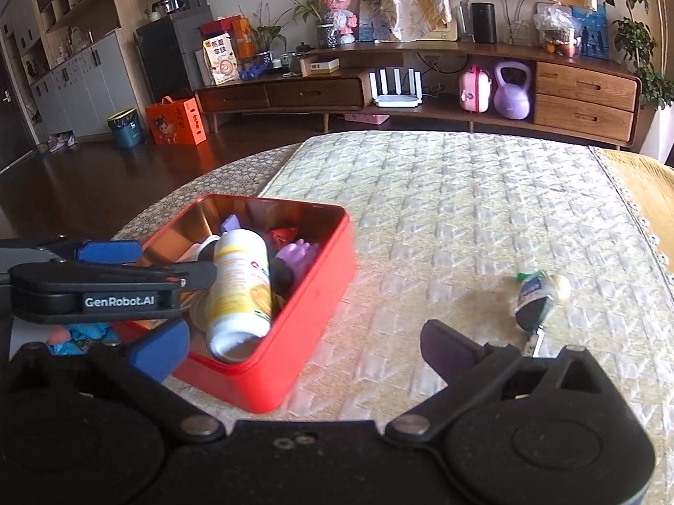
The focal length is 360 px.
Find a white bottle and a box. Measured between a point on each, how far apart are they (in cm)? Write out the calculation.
White bottle: at (240, 293), depth ≈ 23.4 cm
Box: at (173, 119), depth ≈ 220.9 cm
Offset in the image plane ≈ 119.2 cm
Depth offset = 220.9 − 23.4 = 197.5 cm
Distance = √(offset in the image plane² + depth offset²) = √(119.2² + 197.5²) = 230.7 cm
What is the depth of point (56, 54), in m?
2.88
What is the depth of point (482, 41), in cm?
141.0
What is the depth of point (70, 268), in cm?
14.7
